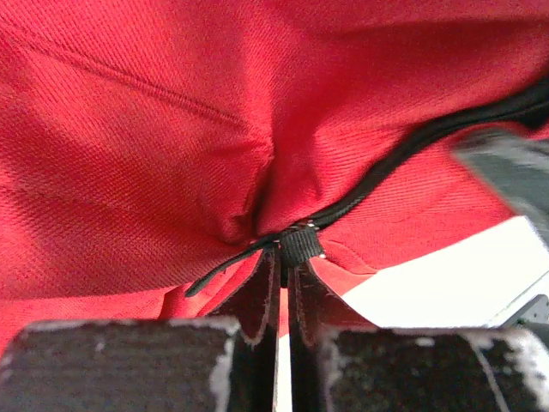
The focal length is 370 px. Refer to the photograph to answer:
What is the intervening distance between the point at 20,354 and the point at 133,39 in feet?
0.28

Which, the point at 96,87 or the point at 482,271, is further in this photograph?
the point at 482,271

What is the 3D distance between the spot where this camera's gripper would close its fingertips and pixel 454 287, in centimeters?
38.9

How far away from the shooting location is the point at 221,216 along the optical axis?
13.3 cm

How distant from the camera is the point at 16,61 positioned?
0.308 ft

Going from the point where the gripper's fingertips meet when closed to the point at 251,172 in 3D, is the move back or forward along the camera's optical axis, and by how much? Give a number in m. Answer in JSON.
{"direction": "back", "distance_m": 0.021}

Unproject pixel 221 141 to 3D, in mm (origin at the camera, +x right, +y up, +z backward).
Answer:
(-17, 21, -122)

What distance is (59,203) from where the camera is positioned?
108 millimetres

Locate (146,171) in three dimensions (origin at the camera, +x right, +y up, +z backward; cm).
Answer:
(-4.0, 1.1, -11.8)

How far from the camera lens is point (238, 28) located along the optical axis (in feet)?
0.33

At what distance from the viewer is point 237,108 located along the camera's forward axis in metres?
0.12

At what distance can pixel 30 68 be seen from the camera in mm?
95

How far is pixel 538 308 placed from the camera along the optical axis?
53.1 centimetres

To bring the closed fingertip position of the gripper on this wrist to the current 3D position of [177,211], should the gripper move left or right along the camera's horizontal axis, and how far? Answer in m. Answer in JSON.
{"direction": "left", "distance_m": 0.037}

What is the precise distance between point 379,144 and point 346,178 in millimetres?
14

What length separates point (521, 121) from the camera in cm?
7.8

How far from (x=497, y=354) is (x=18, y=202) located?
0.377 ft

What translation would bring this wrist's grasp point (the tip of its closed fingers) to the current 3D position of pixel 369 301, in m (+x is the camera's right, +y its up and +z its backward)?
(0.096, -0.083, -0.240)

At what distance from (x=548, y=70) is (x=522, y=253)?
1.868 ft

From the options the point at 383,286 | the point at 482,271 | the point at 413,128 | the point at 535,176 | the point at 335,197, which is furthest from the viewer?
the point at 482,271

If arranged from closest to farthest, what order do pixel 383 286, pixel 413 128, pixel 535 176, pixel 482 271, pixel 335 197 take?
pixel 535 176 → pixel 413 128 → pixel 335 197 → pixel 383 286 → pixel 482 271

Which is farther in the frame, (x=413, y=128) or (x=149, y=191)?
(x=149, y=191)

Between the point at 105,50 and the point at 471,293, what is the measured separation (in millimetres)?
504

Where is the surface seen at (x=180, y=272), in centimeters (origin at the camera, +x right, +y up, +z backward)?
(-3.2, -2.3, -12.7)

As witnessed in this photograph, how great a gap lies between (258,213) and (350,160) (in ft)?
0.15

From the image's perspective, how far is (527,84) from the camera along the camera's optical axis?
7.9 cm
